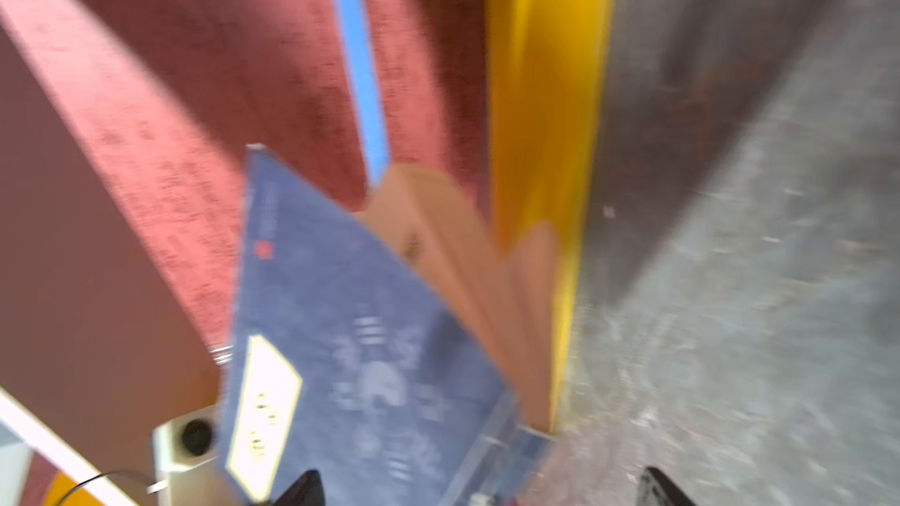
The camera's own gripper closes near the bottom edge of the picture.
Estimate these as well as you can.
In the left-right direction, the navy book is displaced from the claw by 37 millimetres left.
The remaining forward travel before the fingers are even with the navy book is 48 millimetres.
